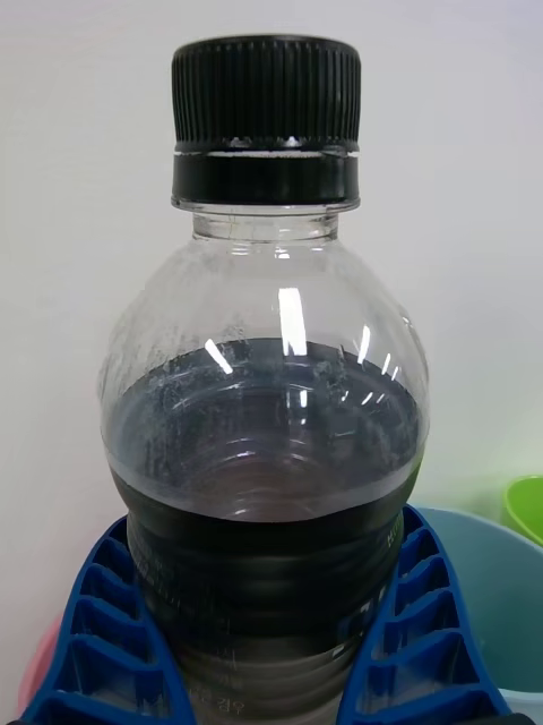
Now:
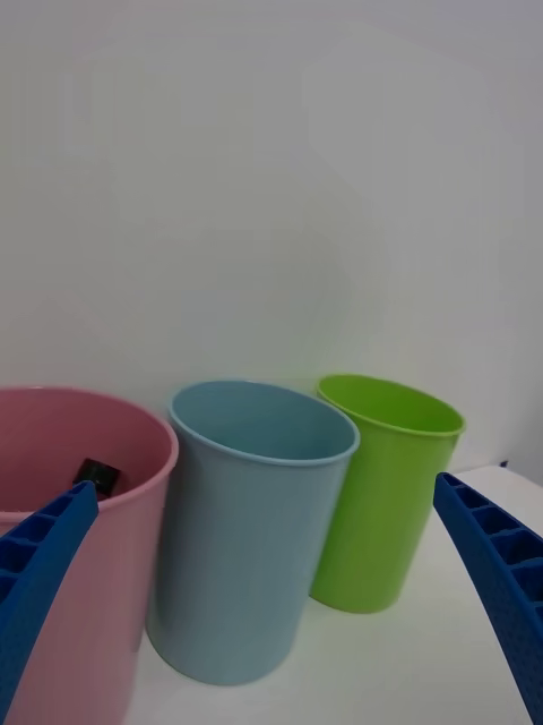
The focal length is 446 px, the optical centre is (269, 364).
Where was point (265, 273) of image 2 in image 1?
[429, 372]
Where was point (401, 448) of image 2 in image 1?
out of view
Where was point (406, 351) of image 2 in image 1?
out of view
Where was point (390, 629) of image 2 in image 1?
out of view
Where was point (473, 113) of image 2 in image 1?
out of view
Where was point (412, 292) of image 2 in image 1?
out of view
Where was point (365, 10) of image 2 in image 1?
out of view
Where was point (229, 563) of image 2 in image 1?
out of view
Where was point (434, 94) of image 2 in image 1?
out of view
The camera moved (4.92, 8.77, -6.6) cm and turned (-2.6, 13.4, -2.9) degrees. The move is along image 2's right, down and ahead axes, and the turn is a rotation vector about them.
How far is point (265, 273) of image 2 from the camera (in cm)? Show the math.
Match in image 1: (429, 372)
Lens distortion: small
Corrected for the turn = (429, 372) rotated by (2.6, -13.4, 2.9) degrees = (318, 357)
Shift in y = 357 - 273 = 84 px
Pixels from centre = 357 - 364 = -7 px
Depth = (focal length * move down - pixels from centre * move ahead) / shift = (446 * 8.77 - (-7) * (-6.6)) / 84 = (3911.42 - 46.2) / 84 = 3865.22 / 84 = 46.0 cm
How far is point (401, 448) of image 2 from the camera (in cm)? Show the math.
Match in image 1: out of view, so can't triangulate
Estimated depth ≈ 42.1 cm
